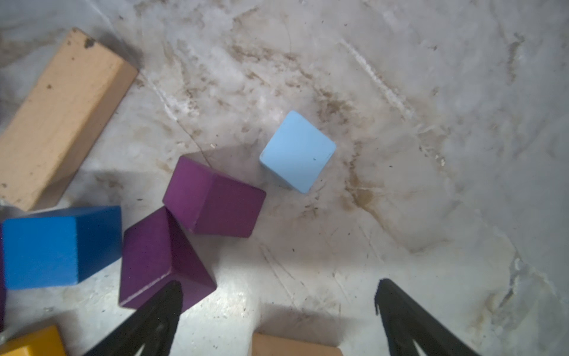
> Determine whether the light blue block at column 299, row 150 is wider than 5 centimeters.
No.
> Looking at this photo, what's the depth of the light blue block at column 299, row 150?
~10.1 centimeters.
> distance from camera to the purple brick at column 161, row 258?
~10.1 centimeters.
